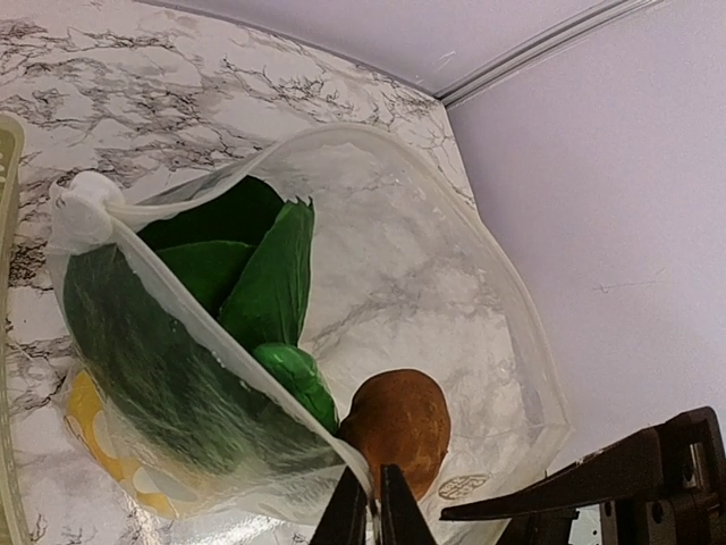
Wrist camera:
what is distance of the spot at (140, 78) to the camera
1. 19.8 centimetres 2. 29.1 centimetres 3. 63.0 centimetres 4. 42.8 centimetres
2.

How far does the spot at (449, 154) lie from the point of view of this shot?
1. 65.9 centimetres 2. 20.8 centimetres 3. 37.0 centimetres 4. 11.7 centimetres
1.

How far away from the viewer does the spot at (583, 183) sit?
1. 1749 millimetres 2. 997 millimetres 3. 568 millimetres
3.

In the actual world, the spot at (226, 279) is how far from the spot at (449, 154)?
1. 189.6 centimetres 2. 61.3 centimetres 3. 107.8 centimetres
2.

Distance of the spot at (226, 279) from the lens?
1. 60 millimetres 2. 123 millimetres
2.

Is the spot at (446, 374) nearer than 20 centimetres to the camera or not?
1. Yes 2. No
2.

